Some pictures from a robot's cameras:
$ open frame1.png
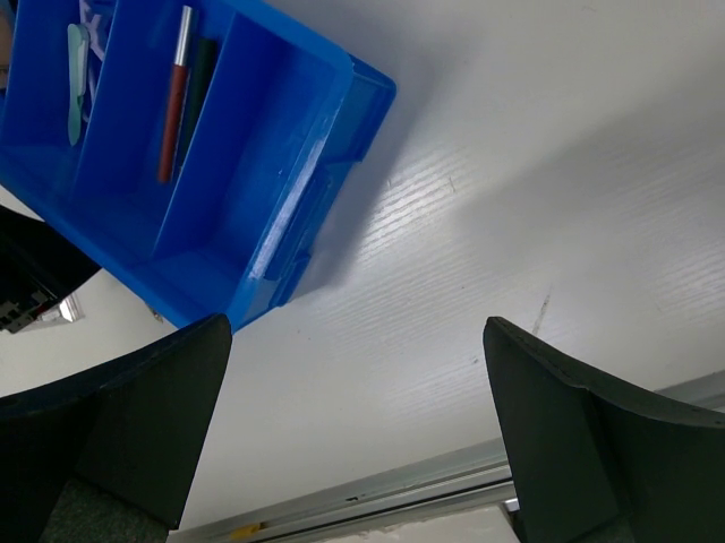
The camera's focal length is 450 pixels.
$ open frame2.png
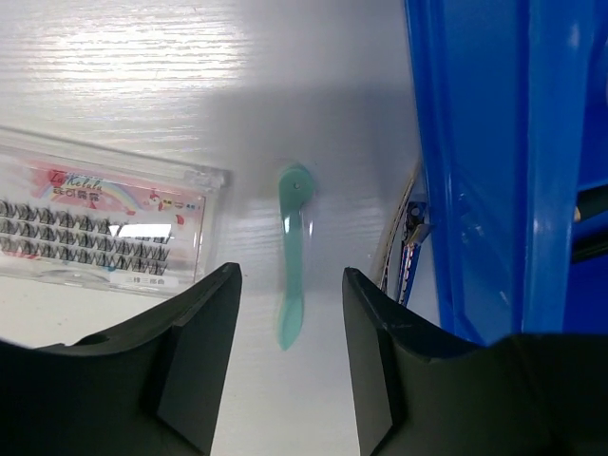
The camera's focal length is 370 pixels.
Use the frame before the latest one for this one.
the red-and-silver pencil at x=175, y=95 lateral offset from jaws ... 5.6 in to the left
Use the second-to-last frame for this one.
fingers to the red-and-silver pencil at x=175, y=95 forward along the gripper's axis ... 8.9 in
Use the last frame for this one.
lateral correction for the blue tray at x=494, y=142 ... 2.3 in to the right
